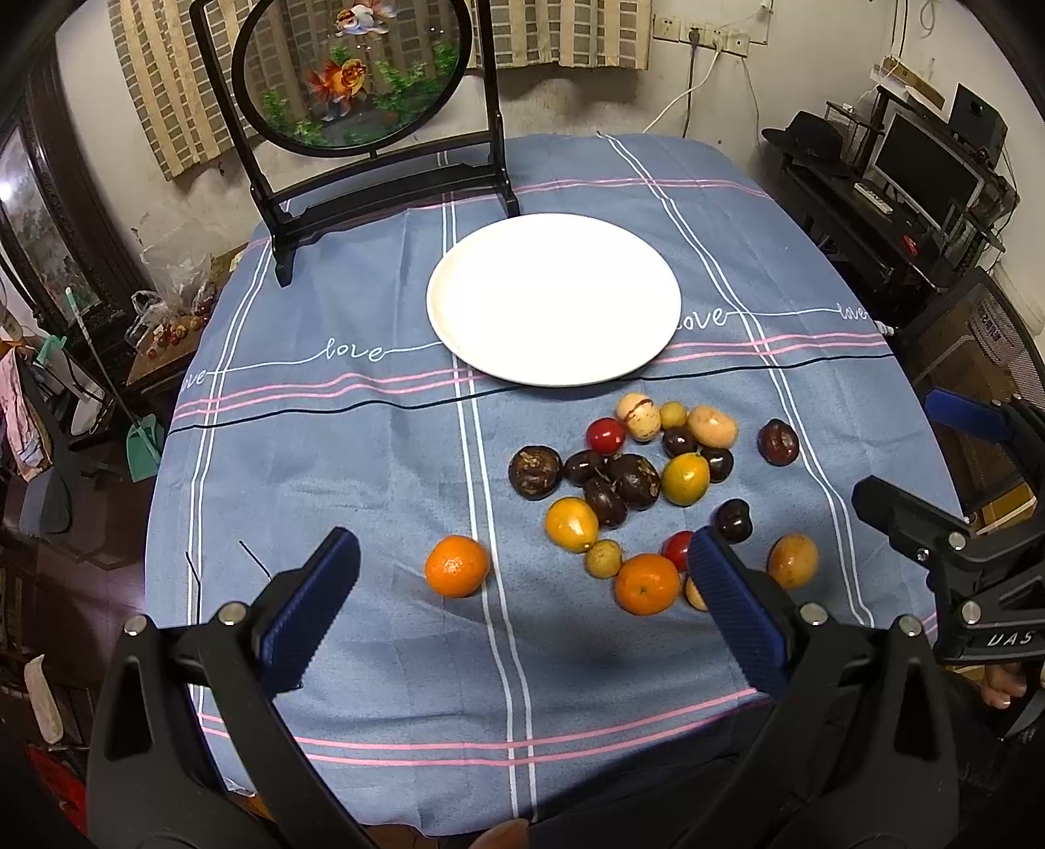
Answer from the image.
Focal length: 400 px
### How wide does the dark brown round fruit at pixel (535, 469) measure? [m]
0.042 metres

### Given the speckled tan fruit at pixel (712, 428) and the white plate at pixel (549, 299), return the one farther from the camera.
the white plate

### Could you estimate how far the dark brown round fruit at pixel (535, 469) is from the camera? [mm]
306 millimetres

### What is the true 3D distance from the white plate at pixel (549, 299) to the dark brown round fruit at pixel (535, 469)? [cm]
19.9 centimetres

